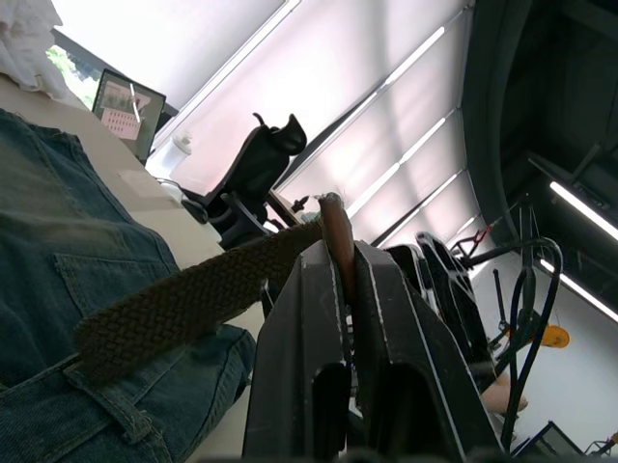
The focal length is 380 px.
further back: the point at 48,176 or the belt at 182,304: point at 48,176
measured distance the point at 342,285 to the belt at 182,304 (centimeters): 9
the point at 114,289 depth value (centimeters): 31
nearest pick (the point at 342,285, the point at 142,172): point at 342,285
